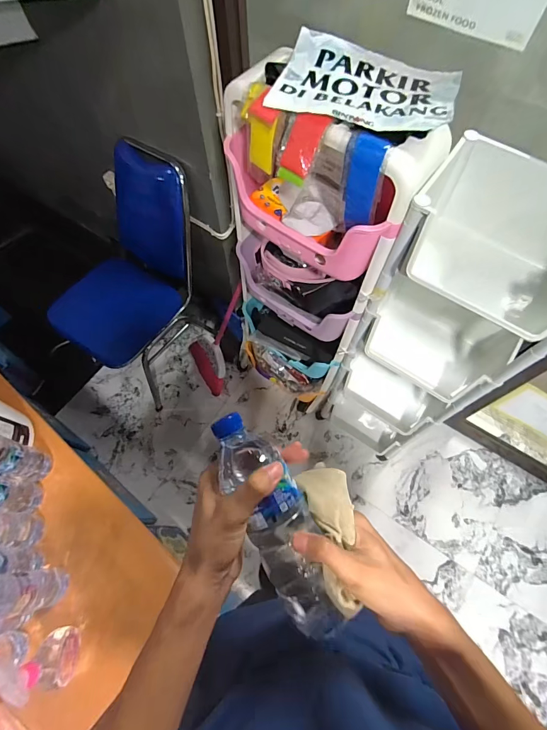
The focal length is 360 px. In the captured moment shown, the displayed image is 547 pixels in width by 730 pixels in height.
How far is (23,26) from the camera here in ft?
3.556

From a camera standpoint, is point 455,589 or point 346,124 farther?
point 455,589

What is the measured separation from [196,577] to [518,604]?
171.2 cm

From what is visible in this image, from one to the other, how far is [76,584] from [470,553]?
4.889ft

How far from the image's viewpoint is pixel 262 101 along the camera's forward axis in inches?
23.16

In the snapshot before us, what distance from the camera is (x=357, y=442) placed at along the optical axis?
1654 mm

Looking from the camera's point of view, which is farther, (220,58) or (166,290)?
(166,290)

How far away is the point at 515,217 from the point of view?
73.5 centimetres

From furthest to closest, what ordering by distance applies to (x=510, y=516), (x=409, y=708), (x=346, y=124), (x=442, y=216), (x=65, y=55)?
1. (x=510, y=516)
2. (x=65, y=55)
3. (x=442, y=216)
4. (x=346, y=124)
5. (x=409, y=708)

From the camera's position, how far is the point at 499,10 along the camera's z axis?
586mm

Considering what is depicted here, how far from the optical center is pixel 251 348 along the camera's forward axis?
1567mm

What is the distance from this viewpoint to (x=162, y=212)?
4.555 ft

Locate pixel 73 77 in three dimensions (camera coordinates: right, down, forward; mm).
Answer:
(-671, -965, 1208)

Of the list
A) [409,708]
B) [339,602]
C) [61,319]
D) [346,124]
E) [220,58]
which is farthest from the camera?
[61,319]

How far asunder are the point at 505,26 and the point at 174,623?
3.124 ft

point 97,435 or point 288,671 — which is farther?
point 97,435

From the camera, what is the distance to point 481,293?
0.764 metres

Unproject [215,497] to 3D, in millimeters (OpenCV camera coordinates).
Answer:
(-58, 131, 358)

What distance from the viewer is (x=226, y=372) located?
1827mm

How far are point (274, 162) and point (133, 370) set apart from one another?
4.819ft

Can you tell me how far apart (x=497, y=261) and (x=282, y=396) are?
113.0 centimetres

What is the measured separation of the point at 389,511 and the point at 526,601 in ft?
2.000

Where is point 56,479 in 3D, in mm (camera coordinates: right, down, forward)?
(-497, 262, 825)
